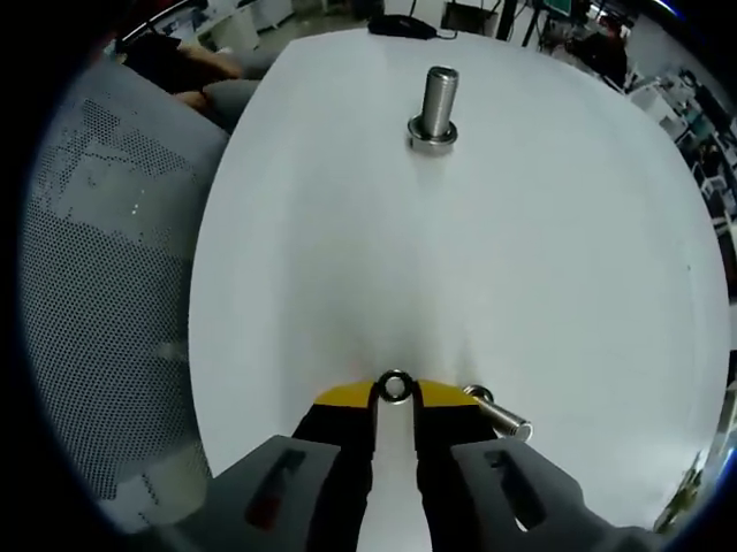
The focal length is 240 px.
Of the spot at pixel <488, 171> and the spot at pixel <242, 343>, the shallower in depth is the spot at pixel <242, 343>.
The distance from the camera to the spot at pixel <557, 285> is 13.8 cm.
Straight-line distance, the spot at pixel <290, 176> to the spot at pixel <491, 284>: 15.8 cm.
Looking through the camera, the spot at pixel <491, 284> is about 13.9 cm away.
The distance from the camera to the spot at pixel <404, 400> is 11.9 cm.
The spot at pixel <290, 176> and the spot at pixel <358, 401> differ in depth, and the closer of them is the spot at pixel <358, 401>.
